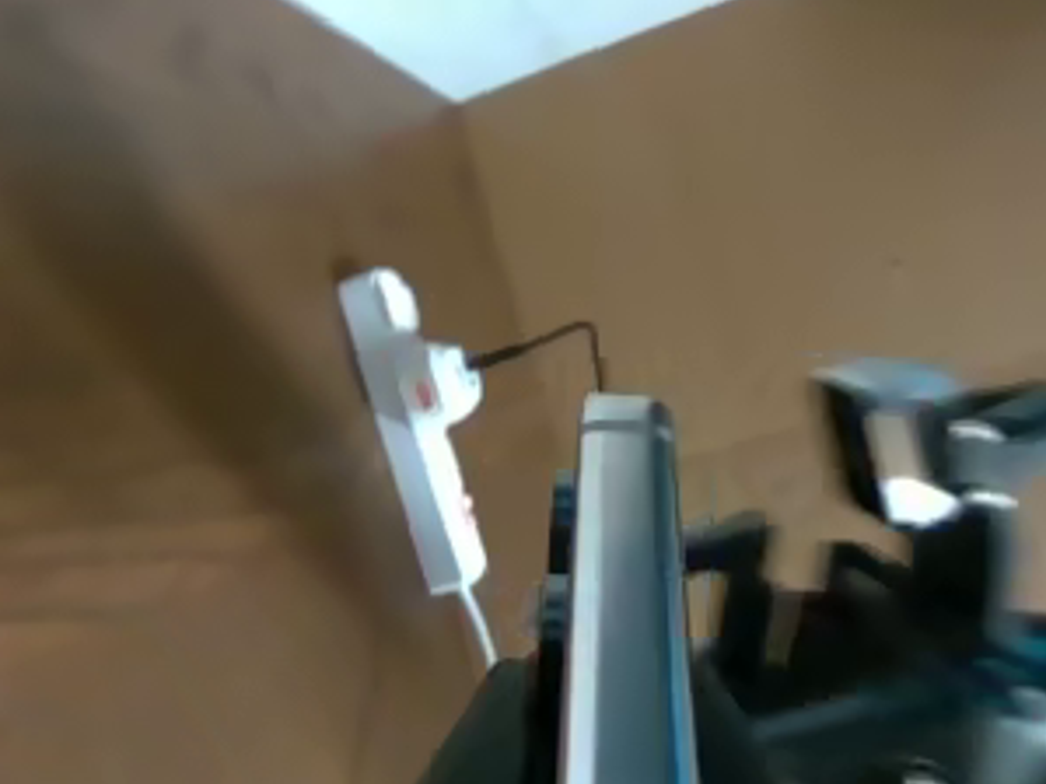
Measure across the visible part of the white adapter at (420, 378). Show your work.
Physical size ≈ 20.3 cm
Edges: (385, 269), (482, 573)
Size in pixels = √((482 - 385)² + (573 - 269)²) = 319 px
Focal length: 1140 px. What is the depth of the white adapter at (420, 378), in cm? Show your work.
Distance = focal length × physical size / size in pixels = 1140 × 20.3 / 319 = 72.5 cm
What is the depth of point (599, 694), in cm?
6.9
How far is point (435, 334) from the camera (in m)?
0.87
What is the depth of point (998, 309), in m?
1.03
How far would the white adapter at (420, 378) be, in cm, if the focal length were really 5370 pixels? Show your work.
Distance = focal length × physical size / size in pixels = 5370 × 20.3 / 319 = 341.7 cm
